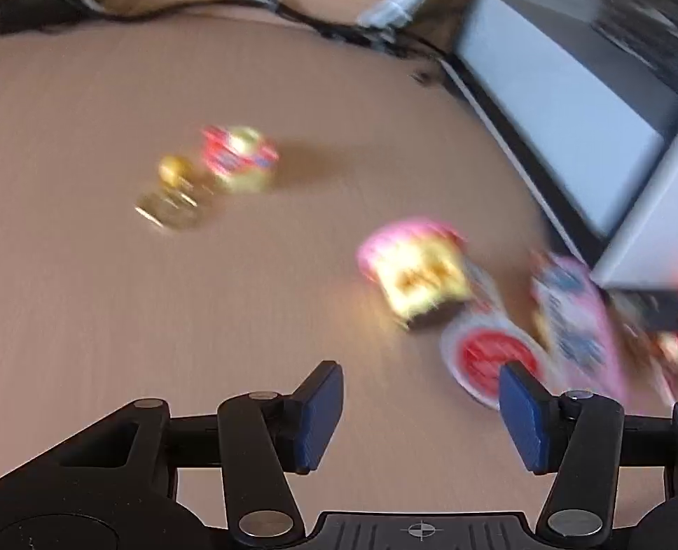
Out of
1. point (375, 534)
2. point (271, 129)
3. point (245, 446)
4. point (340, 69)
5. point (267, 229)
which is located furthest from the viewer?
point (340, 69)

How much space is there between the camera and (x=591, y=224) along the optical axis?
325 mm

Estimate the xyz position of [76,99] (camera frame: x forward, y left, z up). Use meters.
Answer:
(0.373, 0.217, 0.137)

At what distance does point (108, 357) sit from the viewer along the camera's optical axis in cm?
22.6

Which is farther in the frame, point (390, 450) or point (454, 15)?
point (454, 15)

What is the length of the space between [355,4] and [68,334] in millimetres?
468

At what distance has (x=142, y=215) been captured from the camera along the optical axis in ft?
0.977

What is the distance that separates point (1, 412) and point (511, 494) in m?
0.232

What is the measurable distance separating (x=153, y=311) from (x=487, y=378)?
171 millimetres

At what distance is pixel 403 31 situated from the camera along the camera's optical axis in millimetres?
552

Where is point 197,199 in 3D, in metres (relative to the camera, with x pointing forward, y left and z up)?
(0.316, 0.088, 0.046)

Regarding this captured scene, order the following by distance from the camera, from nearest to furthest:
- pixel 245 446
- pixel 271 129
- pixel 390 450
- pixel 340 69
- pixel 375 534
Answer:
pixel 375 534, pixel 245 446, pixel 390 450, pixel 271 129, pixel 340 69

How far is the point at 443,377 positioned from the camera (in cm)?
26.2

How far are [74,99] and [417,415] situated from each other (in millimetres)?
349

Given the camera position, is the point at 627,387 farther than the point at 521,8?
No

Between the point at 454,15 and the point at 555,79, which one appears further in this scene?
the point at 454,15

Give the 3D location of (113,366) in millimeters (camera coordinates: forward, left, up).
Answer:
(224, 104, -42)

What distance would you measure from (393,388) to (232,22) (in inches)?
18.45

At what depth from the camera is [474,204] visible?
38.1 cm

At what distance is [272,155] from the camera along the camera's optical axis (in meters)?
0.338

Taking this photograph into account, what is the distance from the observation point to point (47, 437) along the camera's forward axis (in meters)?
0.191

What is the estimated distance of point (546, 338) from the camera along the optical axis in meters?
0.283

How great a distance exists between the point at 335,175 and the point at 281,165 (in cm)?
3.8
